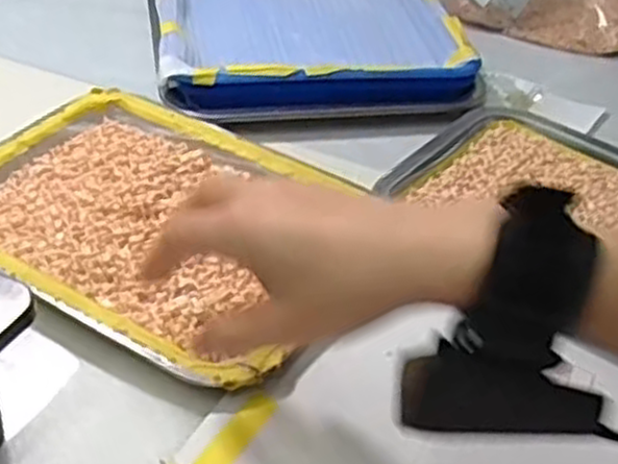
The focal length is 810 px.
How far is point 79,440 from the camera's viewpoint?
38.3cm

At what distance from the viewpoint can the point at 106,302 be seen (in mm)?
455

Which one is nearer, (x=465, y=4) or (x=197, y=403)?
(x=197, y=403)

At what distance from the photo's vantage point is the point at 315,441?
1.281ft

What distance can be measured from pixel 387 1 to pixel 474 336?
21.26 inches

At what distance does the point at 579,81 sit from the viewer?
0.738 m

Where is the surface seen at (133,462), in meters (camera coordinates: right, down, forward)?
(-0.083, 0.108, 0.379)

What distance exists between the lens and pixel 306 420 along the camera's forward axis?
39.8 centimetres

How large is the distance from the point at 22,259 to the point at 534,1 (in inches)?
20.79

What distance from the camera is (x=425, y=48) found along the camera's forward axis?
2.301ft

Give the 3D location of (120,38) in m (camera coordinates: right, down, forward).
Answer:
(-0.167, -0.171, 0.712)

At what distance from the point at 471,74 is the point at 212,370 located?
0.347 m

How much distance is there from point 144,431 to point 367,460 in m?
0.109

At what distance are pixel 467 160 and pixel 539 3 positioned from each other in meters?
0.251

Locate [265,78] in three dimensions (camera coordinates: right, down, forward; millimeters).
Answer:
(-33, -116, 611)

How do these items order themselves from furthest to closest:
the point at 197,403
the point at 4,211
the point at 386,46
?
the point at 386,46, the point at 4,211, the point at 197,403

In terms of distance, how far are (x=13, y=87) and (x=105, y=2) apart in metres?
0.152

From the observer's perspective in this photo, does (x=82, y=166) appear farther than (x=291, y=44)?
No

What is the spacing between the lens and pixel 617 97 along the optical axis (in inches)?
28.43

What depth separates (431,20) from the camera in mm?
732

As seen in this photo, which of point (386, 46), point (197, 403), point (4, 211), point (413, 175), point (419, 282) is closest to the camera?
point (419, 282)

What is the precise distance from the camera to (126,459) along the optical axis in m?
0.380

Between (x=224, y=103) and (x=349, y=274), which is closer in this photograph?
(x=349, y=274)
